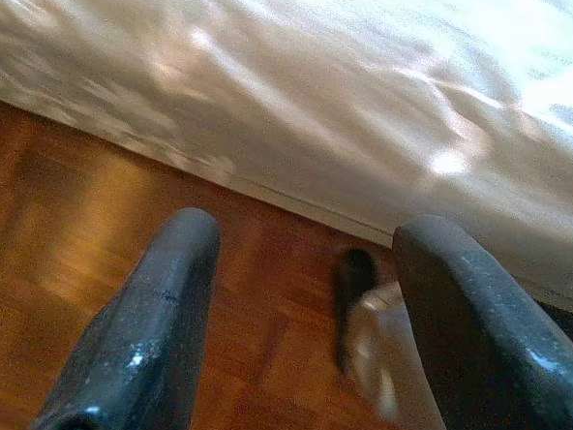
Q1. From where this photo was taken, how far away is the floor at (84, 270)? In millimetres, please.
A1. 701

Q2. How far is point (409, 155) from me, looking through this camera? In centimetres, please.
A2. 26

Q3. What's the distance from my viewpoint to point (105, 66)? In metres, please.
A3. 0.29

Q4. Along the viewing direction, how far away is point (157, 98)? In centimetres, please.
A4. 30

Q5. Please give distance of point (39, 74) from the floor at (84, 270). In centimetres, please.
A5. 45

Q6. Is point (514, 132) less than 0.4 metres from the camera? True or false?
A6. True.

